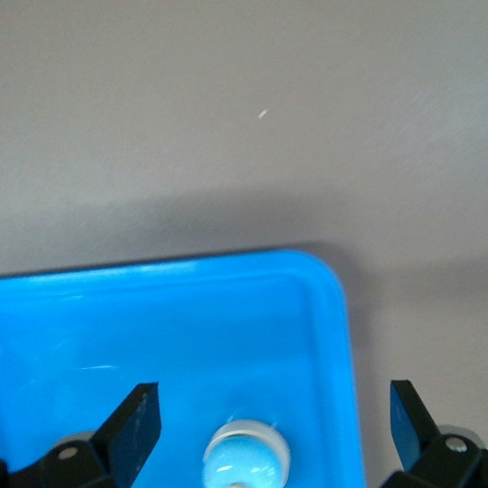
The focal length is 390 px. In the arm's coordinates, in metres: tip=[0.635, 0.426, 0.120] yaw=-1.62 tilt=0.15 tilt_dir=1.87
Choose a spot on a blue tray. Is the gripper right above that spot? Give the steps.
Blue tray: pixel (240, 336)
Where the gripper would land: (307, 302)
Offset right in the image ≈ -0.051 m
Offset up in the image ≈ -0.029 m
Image right, in the arm's axes = (cos(yaw), sin(yaw)) = (cos(-1.62), sin(-1.62)) = (-0.049, -0.999)
Image up, in the arm's axes = (-sin(yaw), cos(yaw)) = (0.999, -0.049)
Move = offset right × image right + offset up × image up = -0.051 × (-0.049, -0.999) + (-0.029) × (0.999, -0.049) = (-0.026, 0.052) m
Goal = tip + move = (0.635, 0.426) + (-0.026, 0.052) = (0.609, 0.478) m
Length of the move = √((-0.026)² + 0.052²) = 0.058 m
Lined up (within 0.02 m)? 0.058 ≥ 0.02, so no
